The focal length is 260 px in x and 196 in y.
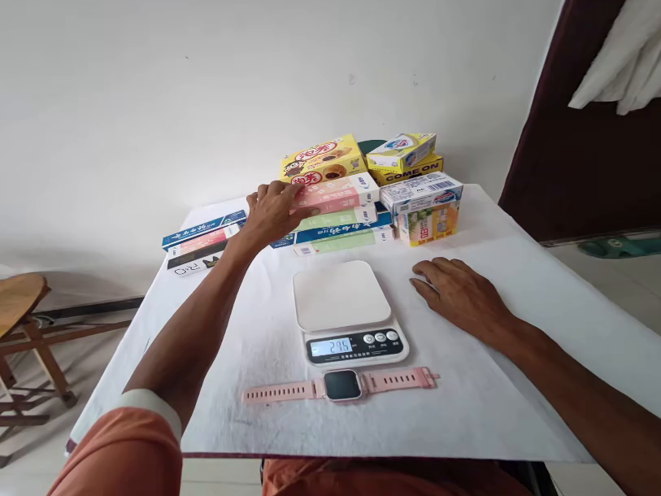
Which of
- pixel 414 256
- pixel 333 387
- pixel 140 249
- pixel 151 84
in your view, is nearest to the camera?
pixel 333 387

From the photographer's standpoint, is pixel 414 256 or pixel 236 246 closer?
pixel 236 246

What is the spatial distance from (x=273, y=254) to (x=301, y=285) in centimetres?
14.8

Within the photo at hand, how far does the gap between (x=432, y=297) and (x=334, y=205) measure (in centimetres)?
22.0

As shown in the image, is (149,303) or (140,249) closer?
(149,303)

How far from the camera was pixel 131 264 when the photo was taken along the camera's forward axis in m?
1.14

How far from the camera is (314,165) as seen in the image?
0.44 metres

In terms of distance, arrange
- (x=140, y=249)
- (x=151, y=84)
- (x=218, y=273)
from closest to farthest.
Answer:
(x=218, y=273)
(x=151, y=84)
(x=140, y=249)

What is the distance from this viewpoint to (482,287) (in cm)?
36.9

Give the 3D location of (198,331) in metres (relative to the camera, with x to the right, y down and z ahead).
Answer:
(-0.143, 0.119, 0.277)

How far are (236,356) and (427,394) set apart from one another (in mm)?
252

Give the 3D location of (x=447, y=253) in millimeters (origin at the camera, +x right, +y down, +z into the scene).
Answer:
(189, 8, 479)

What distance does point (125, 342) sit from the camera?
451 mm

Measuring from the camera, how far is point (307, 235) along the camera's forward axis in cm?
48.9

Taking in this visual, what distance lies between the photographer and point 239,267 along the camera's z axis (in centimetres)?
31.3

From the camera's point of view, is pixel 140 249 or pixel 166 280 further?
pixel 140 249

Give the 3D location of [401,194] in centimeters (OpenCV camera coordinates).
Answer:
(10.2, -10.6, 39.9)

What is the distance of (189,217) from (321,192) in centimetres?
52.5

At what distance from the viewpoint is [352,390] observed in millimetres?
337

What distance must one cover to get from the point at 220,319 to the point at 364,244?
311mm

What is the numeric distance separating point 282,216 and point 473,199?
379 mm

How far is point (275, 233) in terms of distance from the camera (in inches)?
13.57

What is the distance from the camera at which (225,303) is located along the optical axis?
12.02 inches
